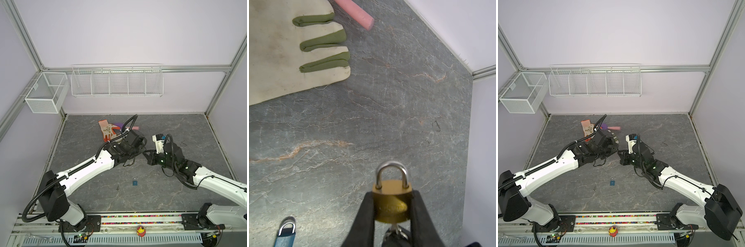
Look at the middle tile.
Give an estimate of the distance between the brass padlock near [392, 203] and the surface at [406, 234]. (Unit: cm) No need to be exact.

2 cm

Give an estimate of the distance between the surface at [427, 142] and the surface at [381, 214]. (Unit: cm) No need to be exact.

38 cm

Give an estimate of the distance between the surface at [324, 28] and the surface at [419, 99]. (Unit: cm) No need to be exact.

28 cm

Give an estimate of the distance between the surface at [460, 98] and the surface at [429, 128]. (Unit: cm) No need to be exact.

23 cm

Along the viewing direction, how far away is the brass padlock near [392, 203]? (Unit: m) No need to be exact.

0.08 m

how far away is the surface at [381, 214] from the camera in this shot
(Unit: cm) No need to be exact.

8 cm

